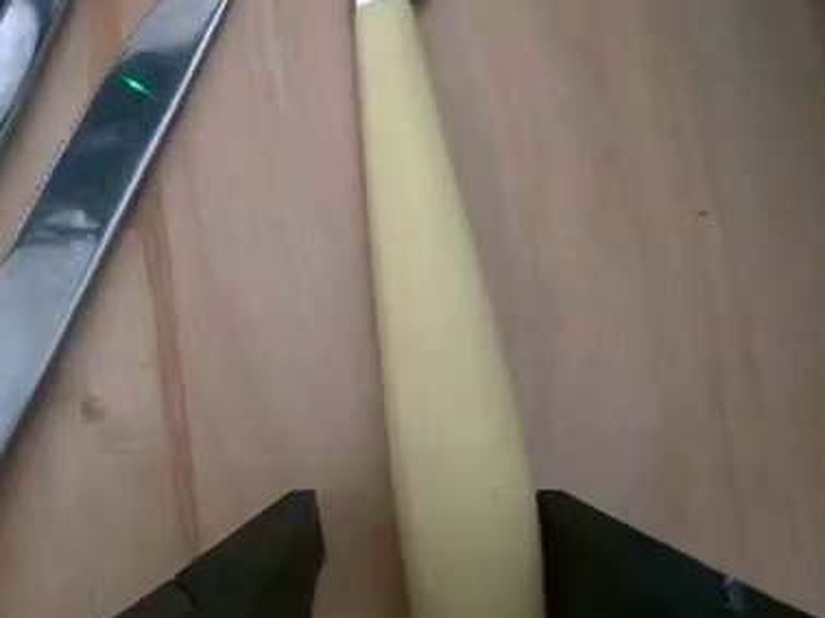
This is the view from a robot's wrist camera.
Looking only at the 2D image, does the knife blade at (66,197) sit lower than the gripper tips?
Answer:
No.
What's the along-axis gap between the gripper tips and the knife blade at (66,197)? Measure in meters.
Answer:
0.010 m forward.
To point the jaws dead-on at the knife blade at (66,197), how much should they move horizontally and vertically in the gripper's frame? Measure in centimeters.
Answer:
5.2 cm to the left, 4.7 cm up.
